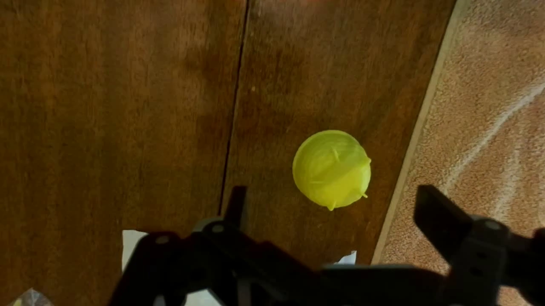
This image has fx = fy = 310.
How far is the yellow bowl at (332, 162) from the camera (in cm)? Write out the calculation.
Actual span ≈ 5.7 cm
Edge pixels: (316, 133), (347, 205)
Span in the image = √((347 - 316)² + (205 - 133)²) = 78 px
Distance from the camera = focal length × actual span / span in the image = 310 × 5.7 / 78 = 22.7 cm
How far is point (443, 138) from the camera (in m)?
0.25
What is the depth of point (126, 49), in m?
0.21
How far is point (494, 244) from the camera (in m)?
0.10
